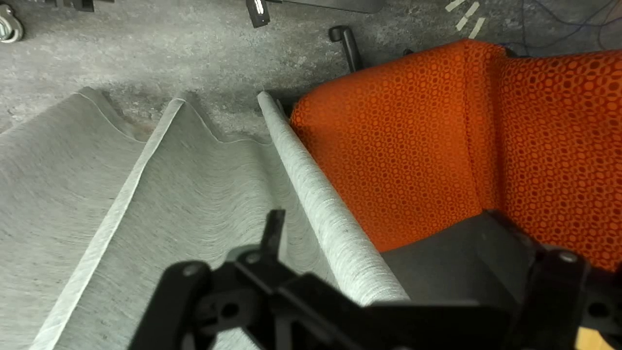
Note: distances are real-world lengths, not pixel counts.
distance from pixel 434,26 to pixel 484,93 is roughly 47.3 centimeters
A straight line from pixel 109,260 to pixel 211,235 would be 21.8 centimeters long.
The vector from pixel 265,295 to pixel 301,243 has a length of 48.9 centimeters.
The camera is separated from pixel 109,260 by 38.2 centimeters.
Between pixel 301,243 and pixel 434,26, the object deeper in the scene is pixel 434,26.
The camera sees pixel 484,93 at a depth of 73.3 centimeters.
